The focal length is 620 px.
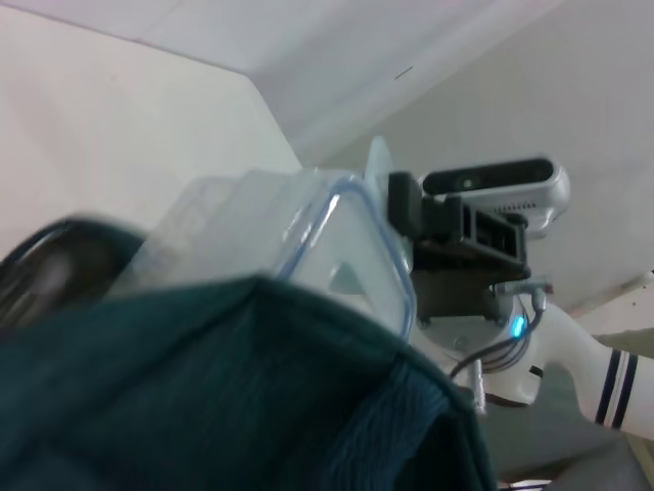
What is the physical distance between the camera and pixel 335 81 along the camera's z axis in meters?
1.056

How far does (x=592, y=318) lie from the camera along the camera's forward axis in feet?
5.274

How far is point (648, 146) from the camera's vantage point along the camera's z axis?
1464mm

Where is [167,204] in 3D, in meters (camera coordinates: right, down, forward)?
(-0.131, -0.038, 0.533)

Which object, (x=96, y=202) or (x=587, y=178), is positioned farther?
(x=587, y=178)

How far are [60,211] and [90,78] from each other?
15.9 cm

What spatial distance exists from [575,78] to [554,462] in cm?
94.9

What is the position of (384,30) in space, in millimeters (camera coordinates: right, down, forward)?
(97, -328, 942)

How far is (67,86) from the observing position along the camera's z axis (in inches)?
19.43

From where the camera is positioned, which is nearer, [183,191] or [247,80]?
[183,191]

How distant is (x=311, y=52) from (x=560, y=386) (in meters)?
0.562

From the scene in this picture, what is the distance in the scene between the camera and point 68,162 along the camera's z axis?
1.481 ft

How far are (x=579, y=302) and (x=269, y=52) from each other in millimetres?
1142

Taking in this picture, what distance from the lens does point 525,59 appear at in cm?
146.7

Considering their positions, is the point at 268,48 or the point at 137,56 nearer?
the point at 137,56

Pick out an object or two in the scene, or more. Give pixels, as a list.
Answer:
- box [337,246]

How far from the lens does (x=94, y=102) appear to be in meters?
0.513

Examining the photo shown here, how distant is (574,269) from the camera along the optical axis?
1.577 metres
